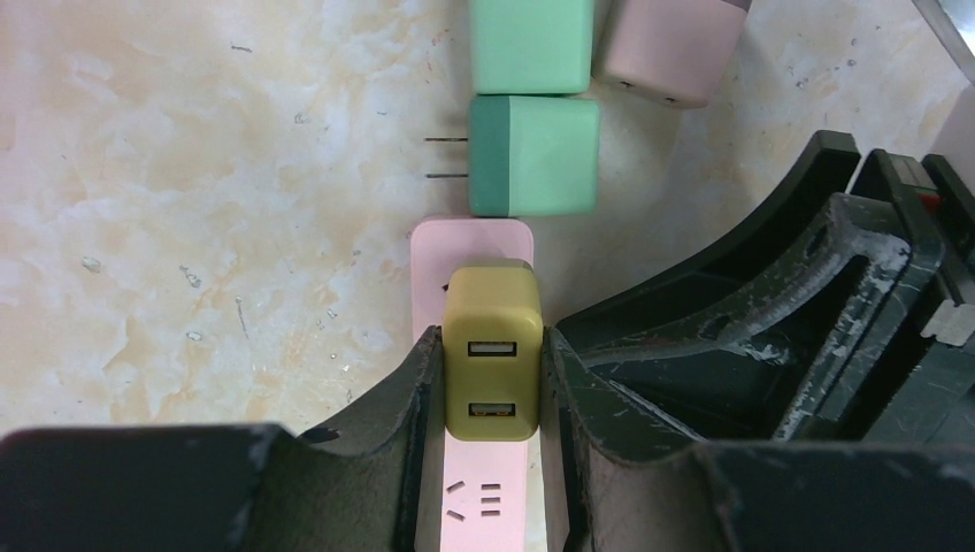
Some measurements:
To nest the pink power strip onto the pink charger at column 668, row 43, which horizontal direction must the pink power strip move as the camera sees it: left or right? right
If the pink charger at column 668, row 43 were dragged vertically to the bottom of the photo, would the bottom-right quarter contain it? yes
